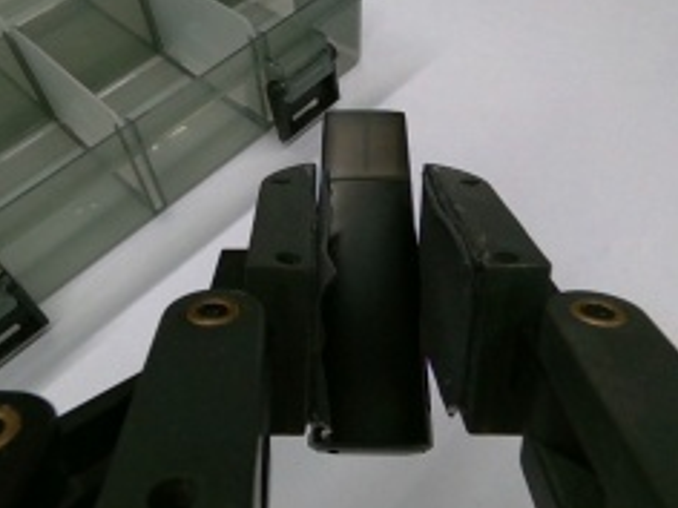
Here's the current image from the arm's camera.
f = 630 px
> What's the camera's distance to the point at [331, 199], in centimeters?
It's roughly 9.8cm from the lens.
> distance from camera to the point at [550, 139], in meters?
The camera is 0.209m from the point at [550, 139].
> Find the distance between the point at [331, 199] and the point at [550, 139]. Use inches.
Close to 5.4in.
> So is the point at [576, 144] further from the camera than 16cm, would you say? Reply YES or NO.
YES.
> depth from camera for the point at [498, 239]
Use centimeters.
The point at [498, 239] sits about 8.1cm away.
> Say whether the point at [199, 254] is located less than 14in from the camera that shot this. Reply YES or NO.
YES.
